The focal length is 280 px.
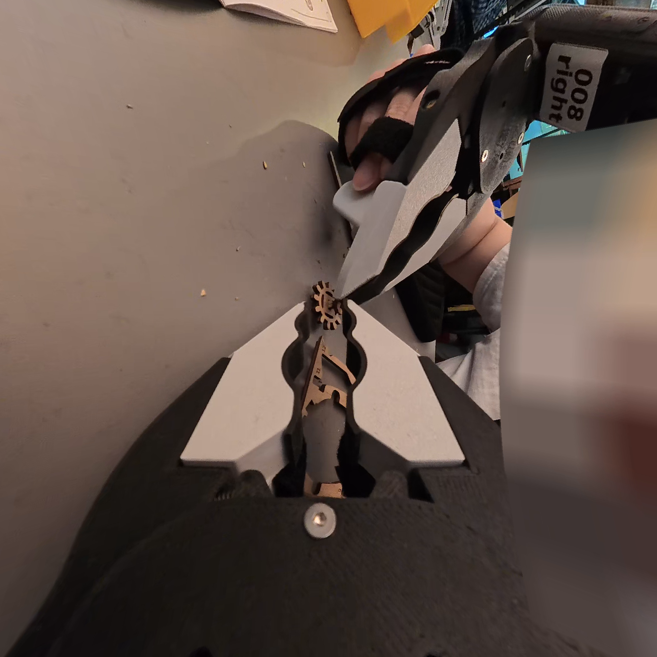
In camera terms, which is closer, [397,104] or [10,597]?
[10,597]

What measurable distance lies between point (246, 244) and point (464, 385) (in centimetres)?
33.9

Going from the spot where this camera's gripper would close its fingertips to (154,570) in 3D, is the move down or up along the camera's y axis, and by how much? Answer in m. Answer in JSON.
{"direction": "down", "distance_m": 0.053}

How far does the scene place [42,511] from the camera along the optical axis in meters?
0.068

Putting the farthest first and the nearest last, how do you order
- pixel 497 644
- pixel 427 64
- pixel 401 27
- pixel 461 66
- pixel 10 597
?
pixel 401 27
pixel 427 64
pixel 461 66
pixel 10 597
pixel 497 644

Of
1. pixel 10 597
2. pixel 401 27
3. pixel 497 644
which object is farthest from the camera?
pixel 401 27

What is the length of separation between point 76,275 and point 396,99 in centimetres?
18.3

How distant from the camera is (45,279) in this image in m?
0.073

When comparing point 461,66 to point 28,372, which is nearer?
point 28,372

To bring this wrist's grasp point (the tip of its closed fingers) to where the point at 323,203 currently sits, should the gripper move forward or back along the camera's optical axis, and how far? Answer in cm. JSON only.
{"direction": "forward", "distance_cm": 3.7}

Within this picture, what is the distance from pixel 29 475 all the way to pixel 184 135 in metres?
0.123

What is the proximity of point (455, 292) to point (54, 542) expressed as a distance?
0.996m

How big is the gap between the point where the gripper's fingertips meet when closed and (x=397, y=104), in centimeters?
12.2

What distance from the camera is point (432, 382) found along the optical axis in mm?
85

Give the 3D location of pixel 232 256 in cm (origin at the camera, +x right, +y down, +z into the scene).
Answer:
(-4.3, -3.2, 12.3)

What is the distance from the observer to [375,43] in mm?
327

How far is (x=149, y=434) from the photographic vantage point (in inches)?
2.75

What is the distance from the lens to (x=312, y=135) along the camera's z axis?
0.190 metres

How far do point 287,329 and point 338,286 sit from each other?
5.4cm

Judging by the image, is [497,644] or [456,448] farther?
[456,448]

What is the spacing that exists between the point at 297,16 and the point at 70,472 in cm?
27.8

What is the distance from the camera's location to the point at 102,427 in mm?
79

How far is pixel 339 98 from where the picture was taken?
0.757 feet

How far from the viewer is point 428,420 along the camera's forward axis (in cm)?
7.3

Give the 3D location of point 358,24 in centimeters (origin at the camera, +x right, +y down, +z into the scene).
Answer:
(3.0, -30.7, 27.8)

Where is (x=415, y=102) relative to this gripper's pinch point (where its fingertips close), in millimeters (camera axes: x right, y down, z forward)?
(50, -114, 3)

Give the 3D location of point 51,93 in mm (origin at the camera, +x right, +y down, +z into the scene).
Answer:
(-79, -67, 79)
